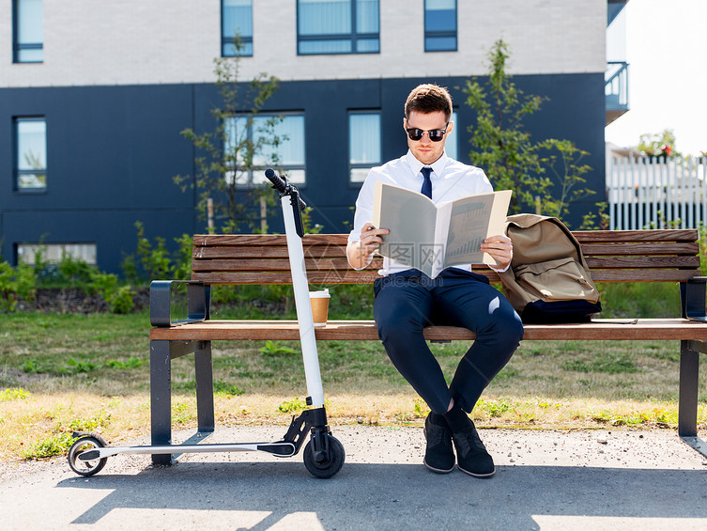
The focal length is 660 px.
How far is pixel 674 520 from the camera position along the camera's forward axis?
2239 millimetres

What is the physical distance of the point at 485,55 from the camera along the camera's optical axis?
12289mm

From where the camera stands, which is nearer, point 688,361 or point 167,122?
point 688,361

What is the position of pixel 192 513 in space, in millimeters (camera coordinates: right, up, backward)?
(-575, -889, -2384)

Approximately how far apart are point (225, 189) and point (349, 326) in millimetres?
8138

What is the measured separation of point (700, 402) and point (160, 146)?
1125 cm

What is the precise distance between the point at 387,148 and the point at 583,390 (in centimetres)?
883

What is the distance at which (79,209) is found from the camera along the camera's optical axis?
1321 cm

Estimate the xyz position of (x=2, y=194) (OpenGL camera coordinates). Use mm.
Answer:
(-7001, 1424, -13378)

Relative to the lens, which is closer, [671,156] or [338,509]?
[338,509]

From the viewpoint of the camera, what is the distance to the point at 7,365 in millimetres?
5484

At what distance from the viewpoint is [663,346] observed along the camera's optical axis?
250 inches

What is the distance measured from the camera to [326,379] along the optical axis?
494 cm

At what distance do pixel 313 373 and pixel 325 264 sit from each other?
99 cm

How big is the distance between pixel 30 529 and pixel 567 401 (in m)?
2.96

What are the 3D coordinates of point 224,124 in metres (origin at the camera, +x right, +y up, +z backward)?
(-2.20, 2.41, -11.38)

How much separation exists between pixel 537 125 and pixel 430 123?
9.79 meters

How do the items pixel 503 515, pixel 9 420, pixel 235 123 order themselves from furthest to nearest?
pixel 235 123 → pixel 9 420 → pixel 503 515

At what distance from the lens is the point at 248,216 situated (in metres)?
11.1

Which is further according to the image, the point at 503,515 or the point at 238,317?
the point at 238,317

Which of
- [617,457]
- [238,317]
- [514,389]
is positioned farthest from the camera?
[238,317]

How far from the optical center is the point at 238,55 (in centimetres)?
1154

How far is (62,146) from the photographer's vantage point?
13230 millimetres
